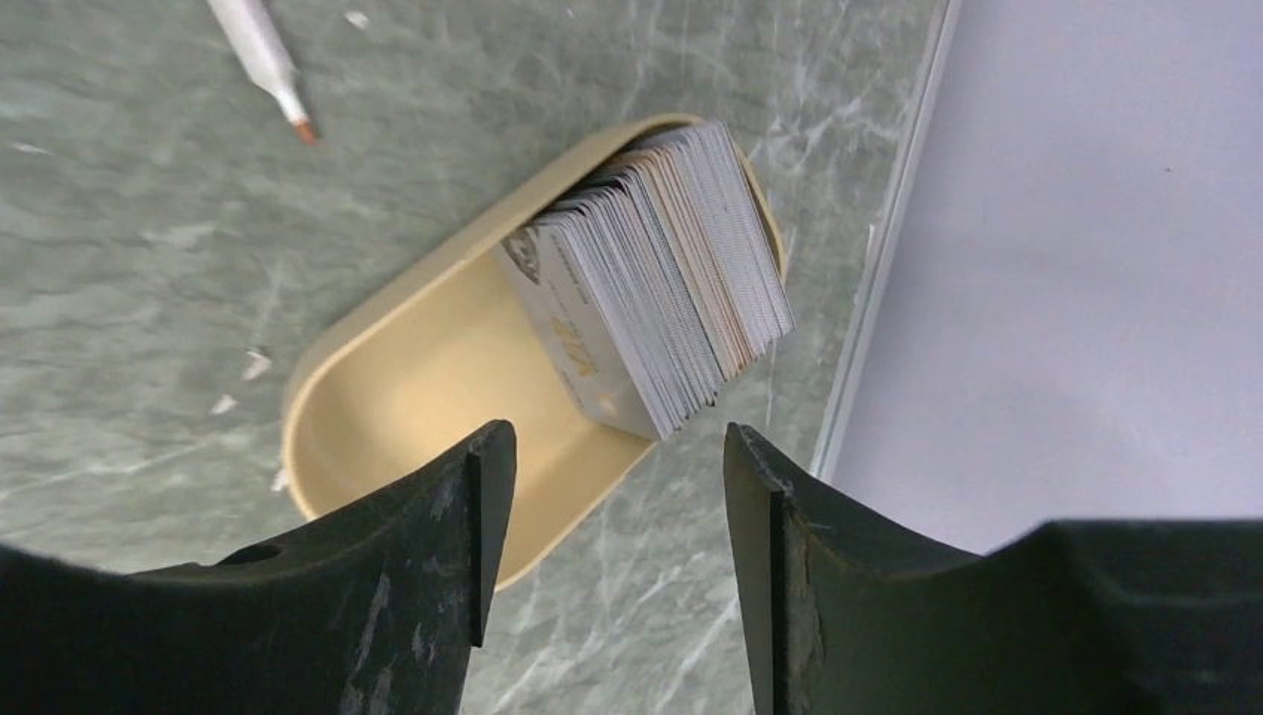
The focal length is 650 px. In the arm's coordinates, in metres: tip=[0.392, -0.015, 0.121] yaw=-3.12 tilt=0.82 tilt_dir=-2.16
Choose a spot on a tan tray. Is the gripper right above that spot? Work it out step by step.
Tan tray: pixel (428, 365)
Going straight down, the gripper lands at: (472, 346)
Offset right in the picture ≈ -0.016 m
Offset up in the picture ≈ -0.006 m
Picture right, in the arm's axes = (cos(yaw), sin(yaw)) = (cos(-3.12), sin(-3.12)) = (-1.000, -0.022)
Picture up, in the arm's axes = (-sin(yaw), cos(yaw)) = (0.022, -1.000)
Move = offset right · picture right + offset up · picture up = -0.016 · (-1.000, -0.022) + (-0.006) · (0.022, -1.000) = (0.016, 0.006) m
Goal = tip + move = (0.392, -0.015) + (0.016, 0.006) = (0.408, -0.009) m
Length of the move = √(0.016² + 0.006²) = 0.017 m
Lined up (within 0.02 m)? 0.017 < 0.02, so yes
